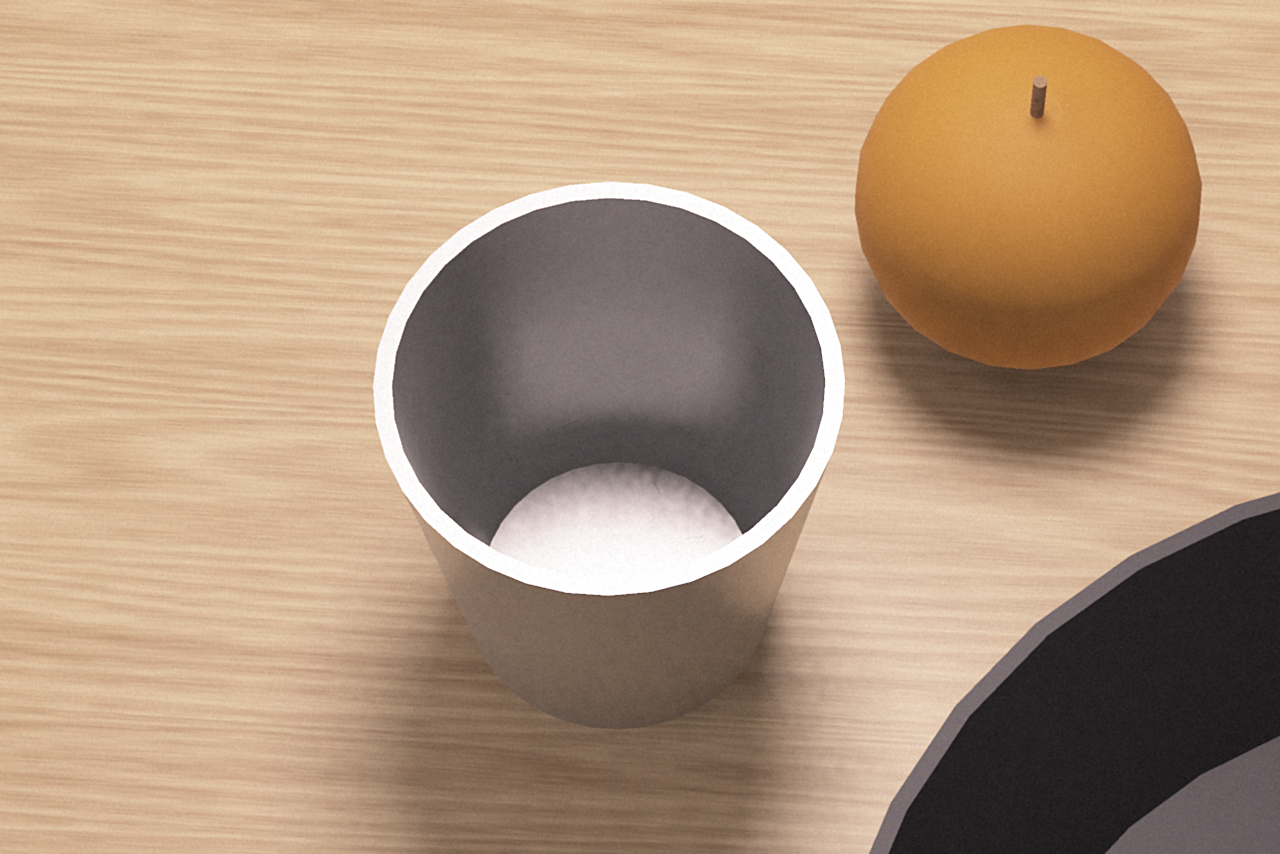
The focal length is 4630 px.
Estimate depth: the spot at x=562, y=289. In cm, please. Format: JSON Answer: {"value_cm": 80.7}
Less than 40 centimeters between the lens and the cup at x=611, y=440? Format: JSON Answer: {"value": false}
How far away from the viewer does the spot at x=1009, y=676 sit? In cm, please. Format: JSON Answer: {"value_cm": 78.2}
How far apart are the spot at x=515, y=627 and the spot at x=1009, y=676 in real space, point to point? In cm, please. Format: JSON Answer: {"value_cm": 8.4}
Looking at this photo, what's the depth of the spot at x=646, y=848? In cm, please. Format: JSON Answer: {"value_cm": 81.6}
Distance from camera to the spot at x=1146, y=299: does it exceed 60 centimeters? Format: JSON Answer: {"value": true}
What depth does the camera see the spot at x=515, y=627 at? In cm, please. Format: JSON Answer: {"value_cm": 78.4}
